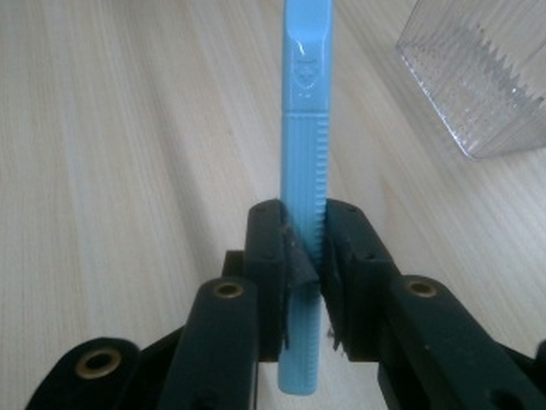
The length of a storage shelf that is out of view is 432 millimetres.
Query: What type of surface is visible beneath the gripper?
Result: The surface is pale with a wood-grain appearance.
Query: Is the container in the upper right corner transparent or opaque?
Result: Transparent
Query: The spot near 304,128 nearer to the lens than the spot at 202,125?
Result: yes
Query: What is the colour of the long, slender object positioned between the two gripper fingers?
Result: The long, slender object is light blue.
Query: Would the spot at 396,163 be farther from the viewpoint than the spot at 292,110?
Result: yes
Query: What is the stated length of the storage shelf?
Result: The stated length of the storage shelf is 432 millimetres.
Query: Could you estimate how far the spot at 425,238 is from the camera?
Result: 0.188 meters
Query: Need the farther of the spot at 388,70 and the spot at 144,217 from the camera.
Result: the spot at 388,70
